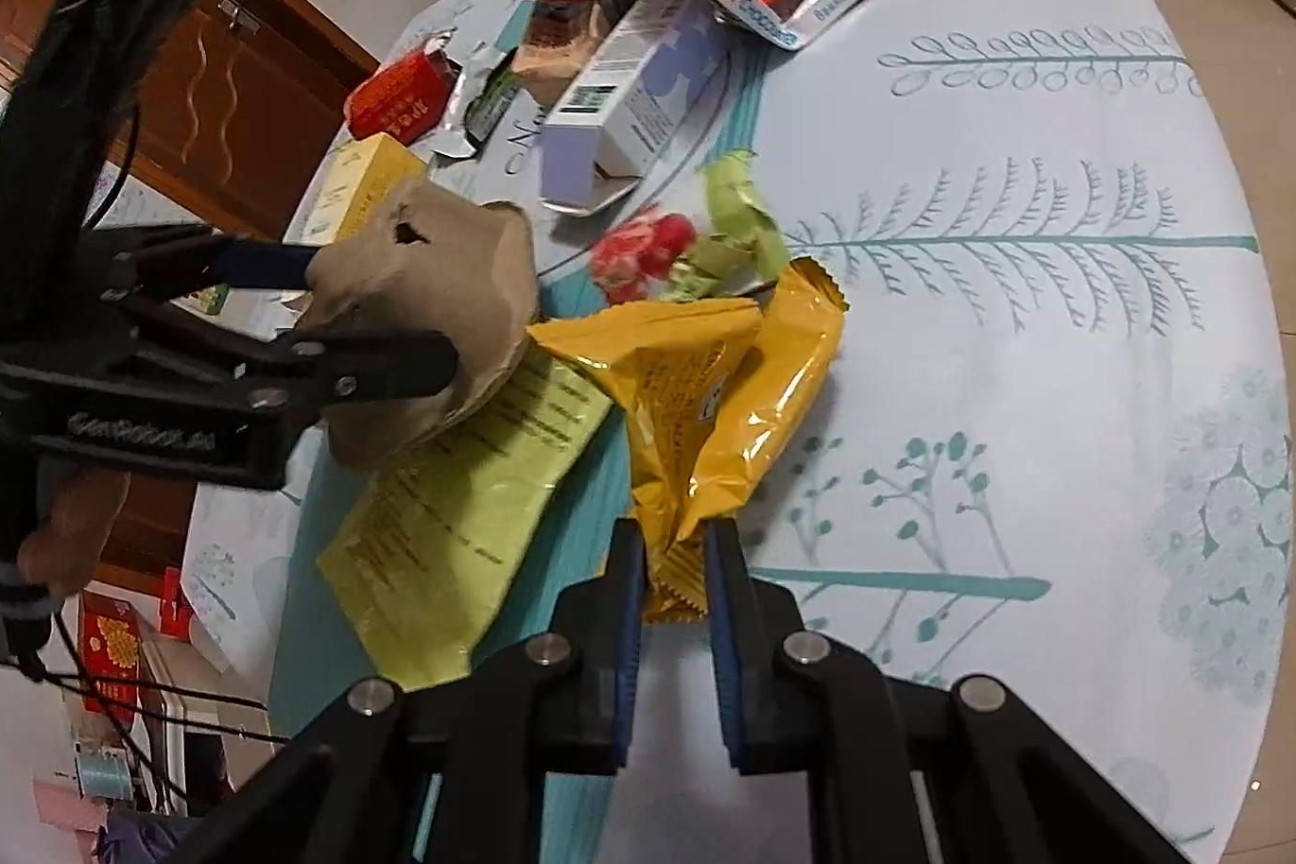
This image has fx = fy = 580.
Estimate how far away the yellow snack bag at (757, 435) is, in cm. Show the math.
Real size ≈ 1.7 cm
Edge pixels: (716, 416), (783, 448)
Size in the image = √((783 - 716)² + (448 - 416)²) = 74 px
Distance from the camera = focal length × real size / size in the image = 580 × 1.7 / 74 = 13.3 cm
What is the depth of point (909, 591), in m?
0.13
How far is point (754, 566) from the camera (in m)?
0.15
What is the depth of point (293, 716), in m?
0.22
